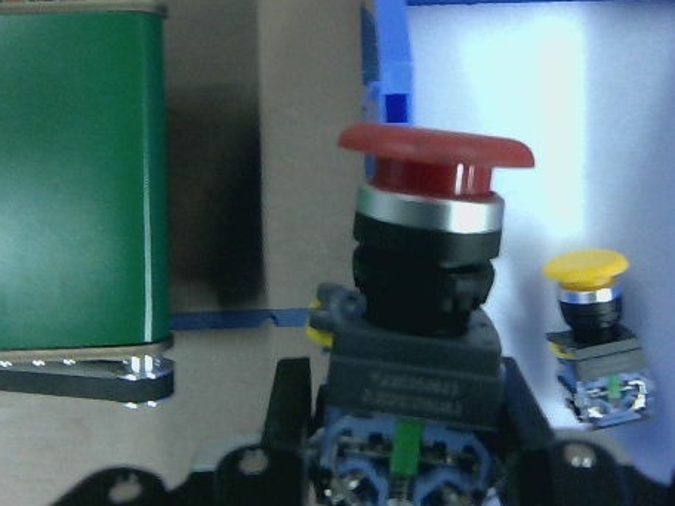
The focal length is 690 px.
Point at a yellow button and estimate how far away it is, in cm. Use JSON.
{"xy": [589, 270], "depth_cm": 32.1}
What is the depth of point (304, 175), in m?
0.38
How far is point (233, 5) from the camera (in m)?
0.38
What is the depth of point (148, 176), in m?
0.31
